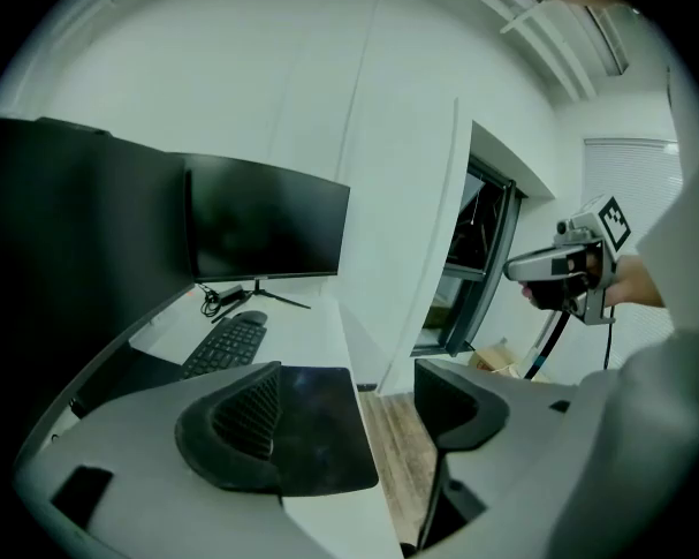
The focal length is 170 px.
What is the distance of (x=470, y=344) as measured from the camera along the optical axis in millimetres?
1712

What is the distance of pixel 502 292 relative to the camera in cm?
144.7

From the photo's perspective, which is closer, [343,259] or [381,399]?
[343,259]

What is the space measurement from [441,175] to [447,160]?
0.087 metres

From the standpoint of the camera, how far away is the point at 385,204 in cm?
69.7

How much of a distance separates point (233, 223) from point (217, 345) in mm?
330

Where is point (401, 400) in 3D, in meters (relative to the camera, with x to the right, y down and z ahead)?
(0.370, 0.866, 1.073)

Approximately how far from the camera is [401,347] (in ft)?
3.178

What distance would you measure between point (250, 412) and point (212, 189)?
0.541 metres

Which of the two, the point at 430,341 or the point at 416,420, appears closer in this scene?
the point at 416,420

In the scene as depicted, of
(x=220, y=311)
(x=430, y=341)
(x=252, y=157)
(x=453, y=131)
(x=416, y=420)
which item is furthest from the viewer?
(x=430, y=341)

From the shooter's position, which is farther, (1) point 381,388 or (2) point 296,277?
(1) point 381,388

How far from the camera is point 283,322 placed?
1.686 ft

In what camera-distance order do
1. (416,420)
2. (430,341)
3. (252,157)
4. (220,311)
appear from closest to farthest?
1. (220,311)
2. (252,157)
3. (416,420)
4. (430,341)

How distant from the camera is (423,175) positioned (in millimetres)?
677

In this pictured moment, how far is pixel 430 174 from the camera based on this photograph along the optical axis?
67.8 cm

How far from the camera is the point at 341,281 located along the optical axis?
2.576 feet

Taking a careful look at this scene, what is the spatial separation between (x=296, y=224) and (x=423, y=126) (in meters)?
0.719

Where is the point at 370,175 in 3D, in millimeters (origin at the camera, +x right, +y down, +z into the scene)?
(85, -425, 646)

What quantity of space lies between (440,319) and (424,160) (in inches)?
70.32

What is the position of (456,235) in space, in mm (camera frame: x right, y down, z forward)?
(860, -351, 1246)

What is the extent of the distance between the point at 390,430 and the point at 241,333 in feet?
3.430

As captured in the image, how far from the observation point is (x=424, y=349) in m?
1.567
